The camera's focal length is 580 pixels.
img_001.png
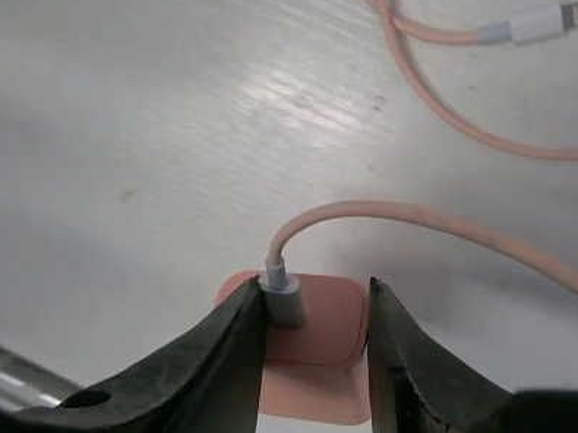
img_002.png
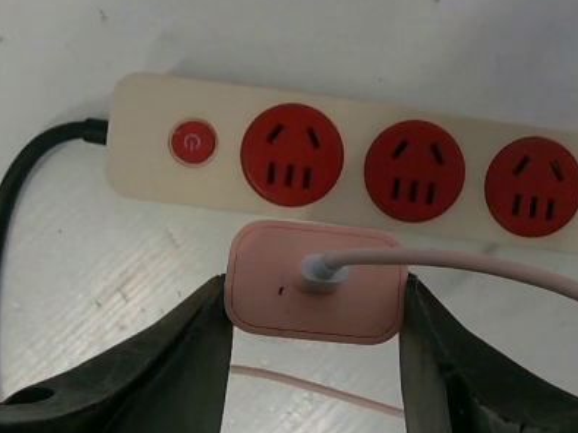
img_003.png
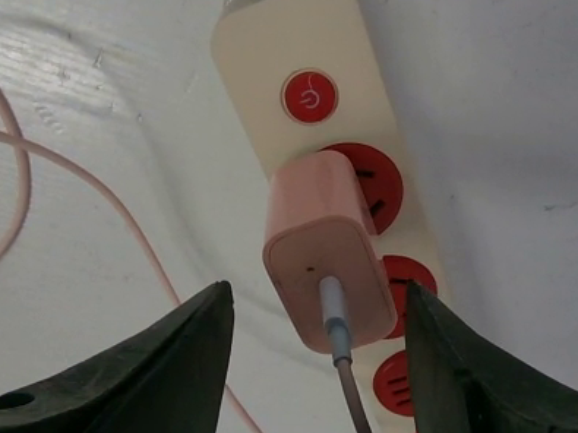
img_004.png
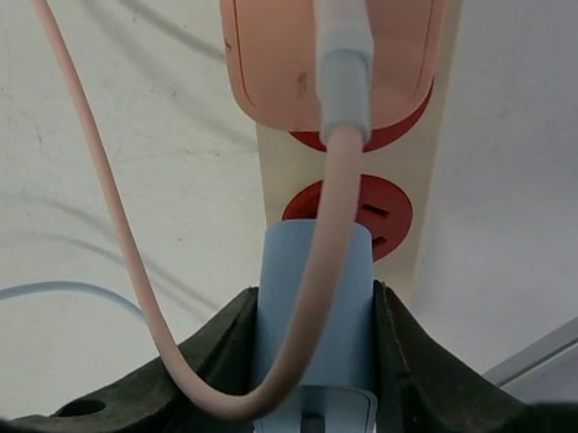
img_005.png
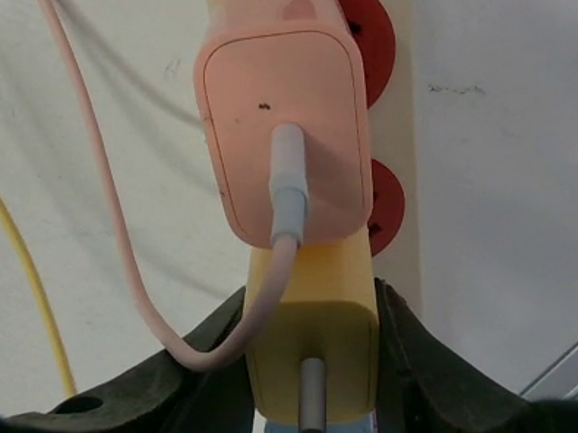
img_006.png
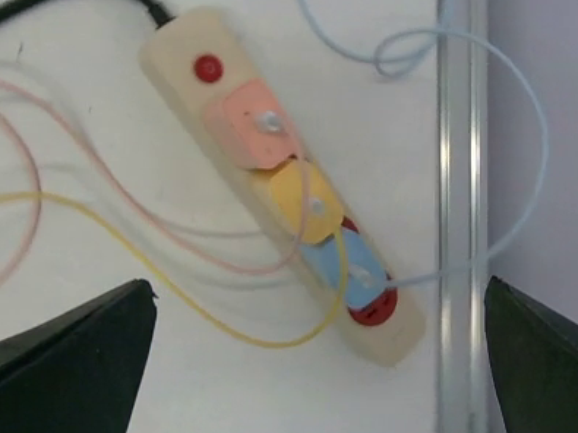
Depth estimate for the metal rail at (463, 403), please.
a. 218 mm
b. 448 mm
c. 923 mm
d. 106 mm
b. 448 mm
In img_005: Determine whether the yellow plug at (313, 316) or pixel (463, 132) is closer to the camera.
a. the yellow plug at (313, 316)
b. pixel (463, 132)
a. the yellow plug at (313, 316)
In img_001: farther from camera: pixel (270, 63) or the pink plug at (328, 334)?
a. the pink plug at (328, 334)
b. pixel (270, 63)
b. pixel (270, 63)
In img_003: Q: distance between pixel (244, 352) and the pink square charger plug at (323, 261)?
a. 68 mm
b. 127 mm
b. 127 mm
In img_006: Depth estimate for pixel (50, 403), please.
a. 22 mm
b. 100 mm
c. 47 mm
b. 100 mm
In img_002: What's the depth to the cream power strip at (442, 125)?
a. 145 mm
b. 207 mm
b. 207 mm
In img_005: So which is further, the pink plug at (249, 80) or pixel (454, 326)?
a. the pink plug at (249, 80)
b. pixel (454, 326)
b. pixel (454, 326)
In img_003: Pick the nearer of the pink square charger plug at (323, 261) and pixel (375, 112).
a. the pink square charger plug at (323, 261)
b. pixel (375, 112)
a. the pink square charger plug at (323, 261)
